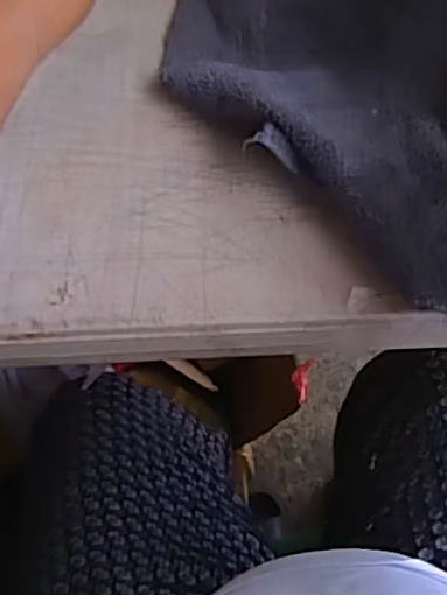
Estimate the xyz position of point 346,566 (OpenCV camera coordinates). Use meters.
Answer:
(0.075, 0.165, 0.413)

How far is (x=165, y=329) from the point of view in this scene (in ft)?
1.302

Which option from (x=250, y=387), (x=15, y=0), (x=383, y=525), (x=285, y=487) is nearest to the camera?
(x=15, y=0)

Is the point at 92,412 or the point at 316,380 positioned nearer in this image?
the point at 92,412

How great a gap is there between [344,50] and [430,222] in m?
0.136

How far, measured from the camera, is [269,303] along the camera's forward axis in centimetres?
39.3

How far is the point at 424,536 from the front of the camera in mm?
457

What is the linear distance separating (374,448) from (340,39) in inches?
11.96

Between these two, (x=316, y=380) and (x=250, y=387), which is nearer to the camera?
(x=250, y=387)

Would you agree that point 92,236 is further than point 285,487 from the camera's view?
No

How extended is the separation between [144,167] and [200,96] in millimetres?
56

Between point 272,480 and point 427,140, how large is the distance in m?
0.759

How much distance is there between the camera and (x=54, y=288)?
40.9 centimetres

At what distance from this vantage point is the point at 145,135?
44.8cm

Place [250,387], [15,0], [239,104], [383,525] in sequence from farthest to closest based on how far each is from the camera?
[250,387] → [383,525] → [239,104] → [15,0]

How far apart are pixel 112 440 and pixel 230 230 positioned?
0.224 metres

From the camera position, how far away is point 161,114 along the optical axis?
45.2 centimetres

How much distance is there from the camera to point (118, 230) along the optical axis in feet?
1.373

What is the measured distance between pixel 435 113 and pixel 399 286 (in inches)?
4.94

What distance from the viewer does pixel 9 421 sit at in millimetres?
793

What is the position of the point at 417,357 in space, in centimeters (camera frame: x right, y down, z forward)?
(16.5, 5.1, 56.7)

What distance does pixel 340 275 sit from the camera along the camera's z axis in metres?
0.389

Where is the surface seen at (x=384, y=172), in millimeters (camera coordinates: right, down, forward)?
(95, -73, 394)
